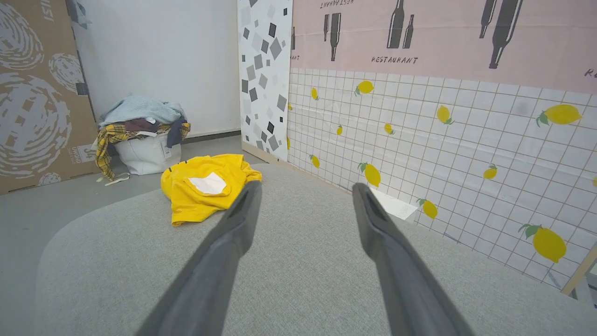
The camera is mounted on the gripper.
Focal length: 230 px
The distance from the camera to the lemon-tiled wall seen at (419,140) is 0.83 metres.
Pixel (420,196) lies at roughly 0.88 metres from the camera.
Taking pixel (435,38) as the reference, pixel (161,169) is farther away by 0.65 metres.
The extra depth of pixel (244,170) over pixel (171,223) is 0.13 metres.
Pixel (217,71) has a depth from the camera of 1.84 metres.
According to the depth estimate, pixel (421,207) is 0.89 metres from the camera.
